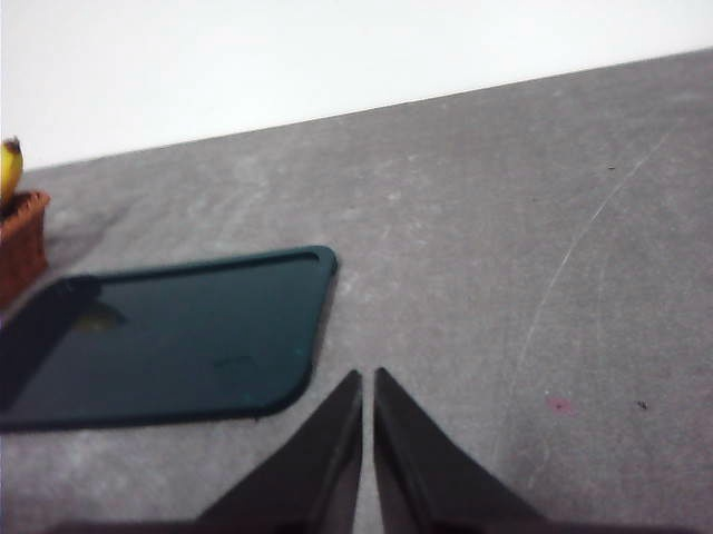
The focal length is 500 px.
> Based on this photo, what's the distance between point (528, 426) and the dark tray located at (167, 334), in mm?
The distance of point (528, 426) from the dark tray located at (167, 334) is about 250 millimetres.
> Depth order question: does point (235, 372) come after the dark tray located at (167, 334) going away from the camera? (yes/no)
no
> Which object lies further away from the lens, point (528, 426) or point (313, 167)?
Between point (528, 426) and point (313, 167), the object deeper in the scene is point (313, 167).
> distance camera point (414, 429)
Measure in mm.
The camera sees point (414, 429) at a depth of 90 millimetres.
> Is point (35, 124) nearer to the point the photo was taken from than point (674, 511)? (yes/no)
no
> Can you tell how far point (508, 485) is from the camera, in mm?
From the viewpoint of this photo, point (508, 485) is 219 millimetres away.
